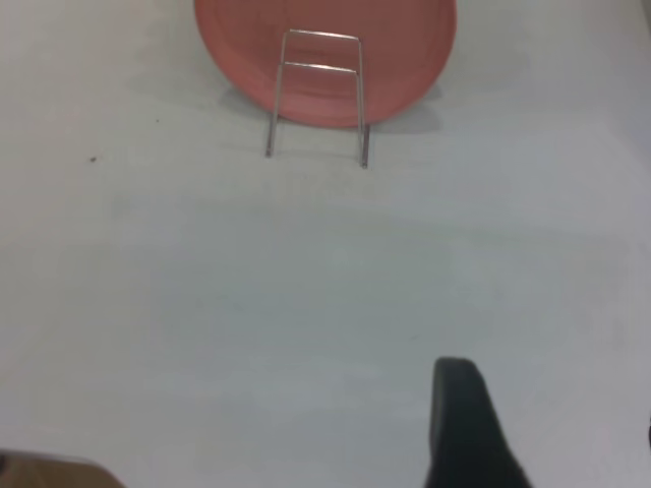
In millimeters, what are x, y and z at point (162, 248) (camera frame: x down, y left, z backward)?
(-1, 124, -489)

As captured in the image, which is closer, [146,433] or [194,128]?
[146,433]

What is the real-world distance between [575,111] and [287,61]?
10.58 inches

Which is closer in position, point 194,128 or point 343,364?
point 343,364

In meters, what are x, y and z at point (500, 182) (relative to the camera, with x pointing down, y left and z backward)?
(-0.057, -0.155, -0.532)

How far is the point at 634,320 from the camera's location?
469mm

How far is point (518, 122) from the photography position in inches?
22.30

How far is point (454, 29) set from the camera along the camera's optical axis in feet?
1.589

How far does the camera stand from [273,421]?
42.2 cm

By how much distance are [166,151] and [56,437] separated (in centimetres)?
24.7

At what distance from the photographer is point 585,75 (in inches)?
23.60

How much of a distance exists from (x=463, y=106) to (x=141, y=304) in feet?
1.104

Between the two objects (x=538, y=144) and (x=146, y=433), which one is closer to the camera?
(x=146, y=433)

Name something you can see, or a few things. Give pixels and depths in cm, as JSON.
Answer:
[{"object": "rack", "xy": [321, 68], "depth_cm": 53.0}]

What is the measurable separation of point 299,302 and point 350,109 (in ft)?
0.612

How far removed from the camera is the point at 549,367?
0.448m

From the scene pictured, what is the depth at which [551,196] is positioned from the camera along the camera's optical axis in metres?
0.525

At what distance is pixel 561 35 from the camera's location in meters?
0.627
